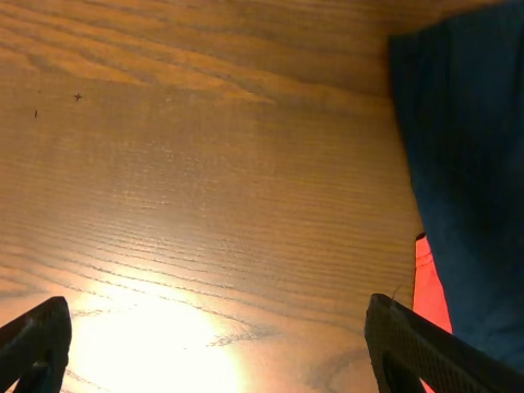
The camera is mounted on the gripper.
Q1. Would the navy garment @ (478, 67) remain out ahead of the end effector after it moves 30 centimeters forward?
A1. no

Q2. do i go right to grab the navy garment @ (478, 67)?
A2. yes

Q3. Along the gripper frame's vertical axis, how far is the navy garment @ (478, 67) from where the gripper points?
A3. up by 4.9 centimeters

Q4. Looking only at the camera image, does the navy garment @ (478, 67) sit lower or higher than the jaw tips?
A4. higher

